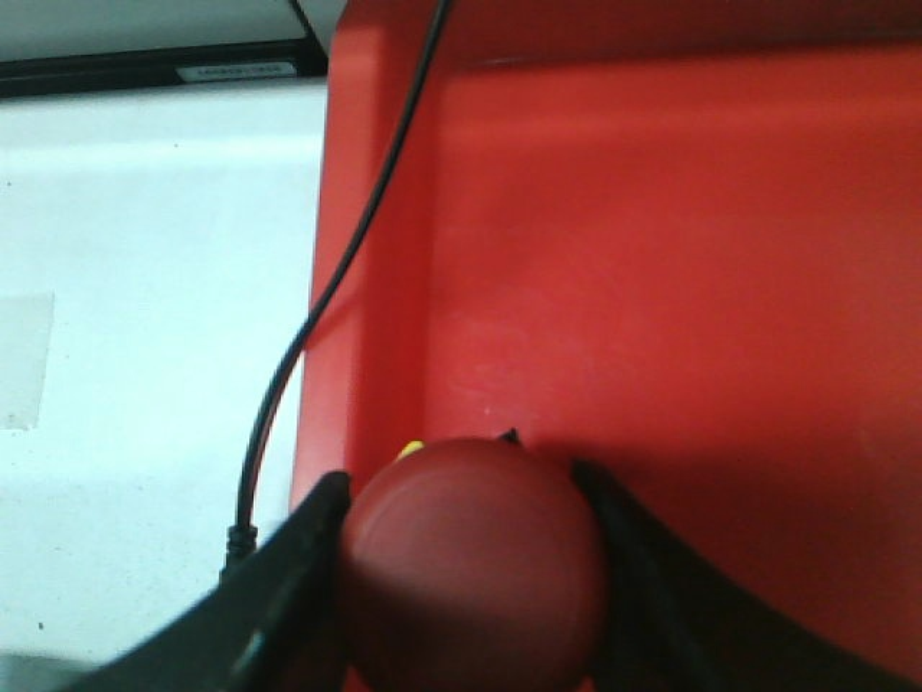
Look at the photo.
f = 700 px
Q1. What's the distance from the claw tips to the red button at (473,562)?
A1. About 1.0 inches.

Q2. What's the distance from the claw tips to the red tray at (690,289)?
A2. About 3.8 inches.

